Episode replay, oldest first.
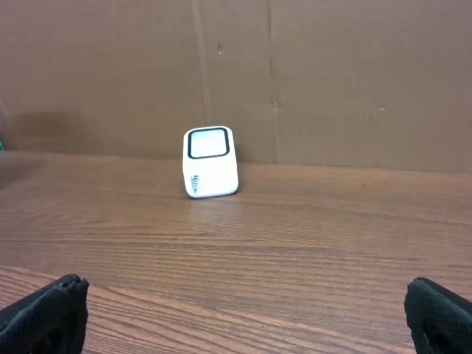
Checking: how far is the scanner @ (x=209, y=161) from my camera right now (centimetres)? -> 52.8 cm
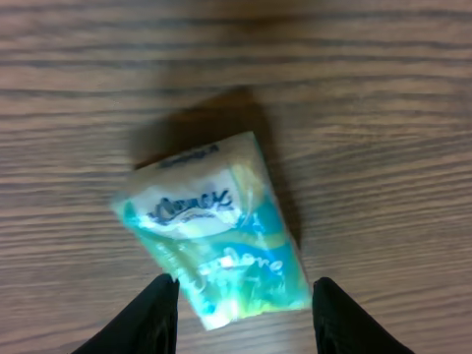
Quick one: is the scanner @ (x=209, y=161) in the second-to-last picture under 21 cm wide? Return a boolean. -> true
